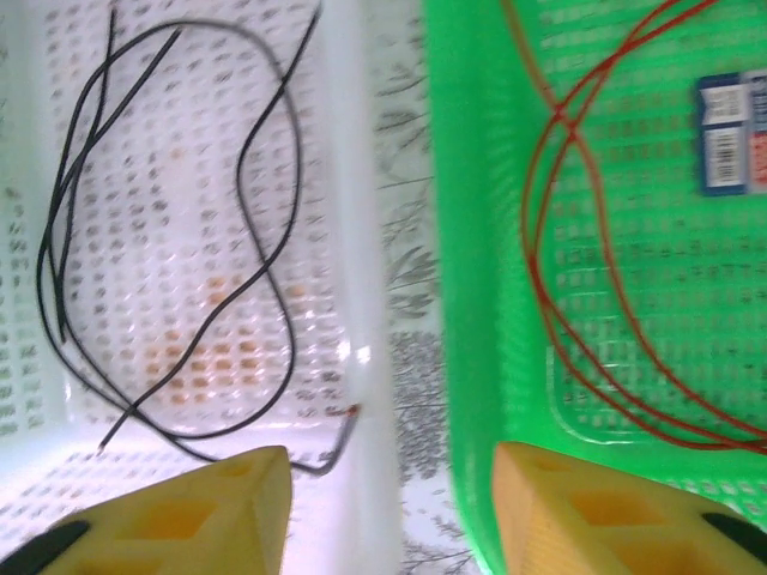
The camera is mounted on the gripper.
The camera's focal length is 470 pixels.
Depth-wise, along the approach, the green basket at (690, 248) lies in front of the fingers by 13.3 cm.
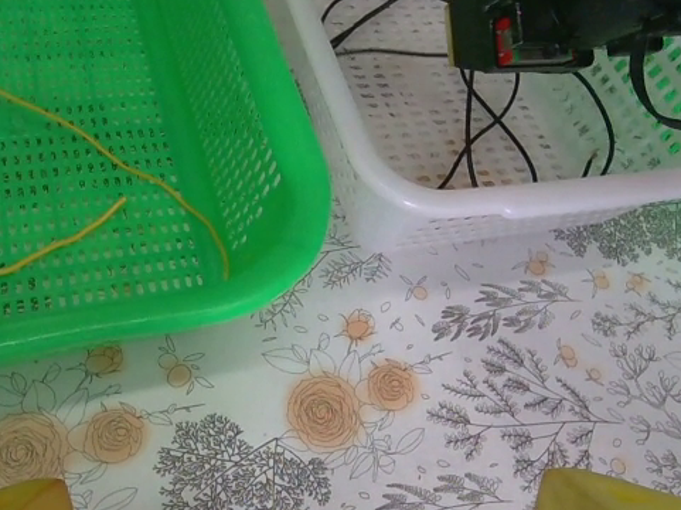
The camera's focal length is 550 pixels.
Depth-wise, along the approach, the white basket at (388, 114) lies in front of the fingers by 34.0 cm.
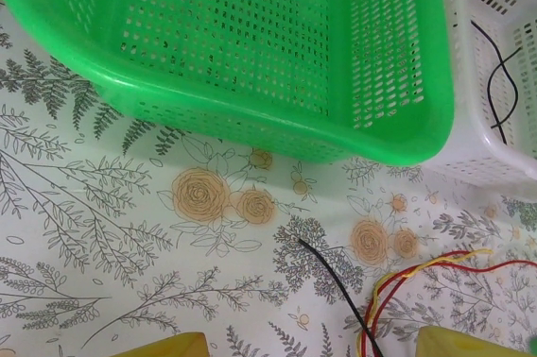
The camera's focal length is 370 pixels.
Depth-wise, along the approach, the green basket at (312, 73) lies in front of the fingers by 28.4 cm.
